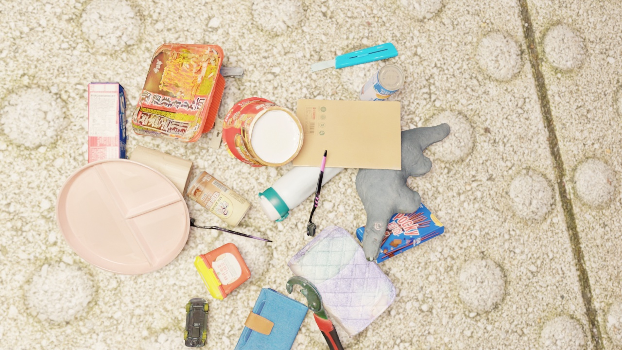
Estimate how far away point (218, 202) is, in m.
0.83
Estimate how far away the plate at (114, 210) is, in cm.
79.6
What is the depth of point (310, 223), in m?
0.86
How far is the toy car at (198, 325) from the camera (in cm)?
83.9
